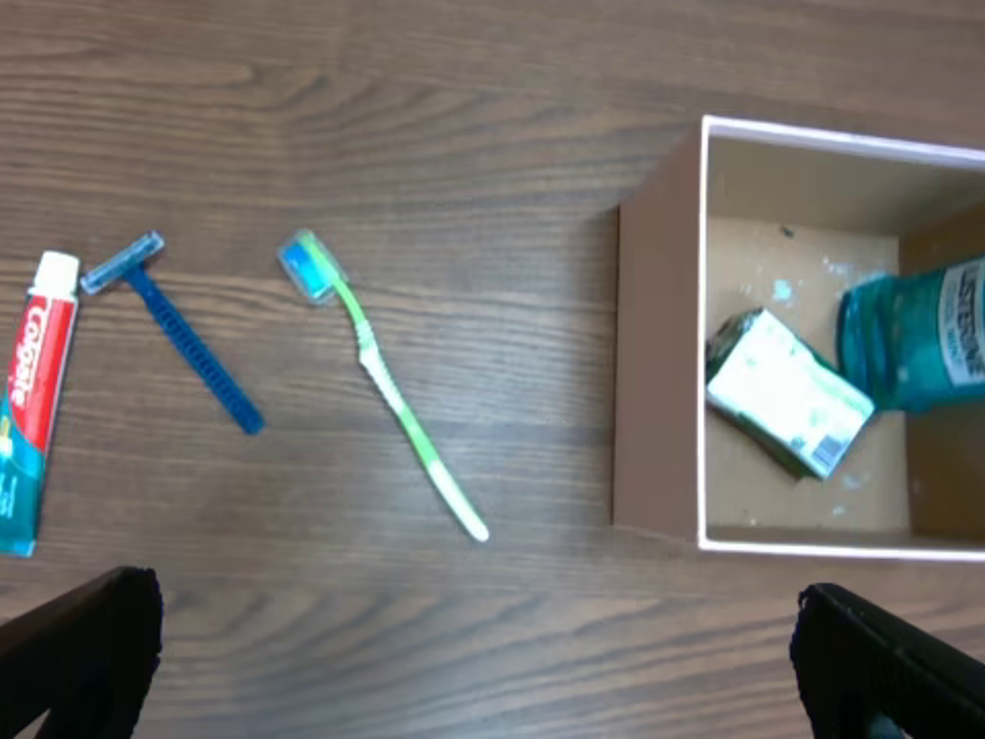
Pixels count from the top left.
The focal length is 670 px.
> With the gripper camera fixed, should the toothbrush at 310,265 be shifted right or left to centre it horizontally?
(1) left (2) right
2
> Moving the toothbrush at 310,265 toward the blue razor at 124,265: is that a move to the left or to the right in this view?
(1) left (2) right
1
> Can you tell me if the toothbrush at 310,265 is right or left of the toothpaste tube at 5,520 in this shot?
(1) left (2) right
2
> Considering only the vertical axis of the image, is the toothbrush at 310,265 down or up from the toothpaste tube at 5,520?
(1) up (2) down
1
> Which direction in the image, down or up, should the toothpaste tube at 5,520 be moved toward the blue razor at 124,265?
(1) up (2) down
1
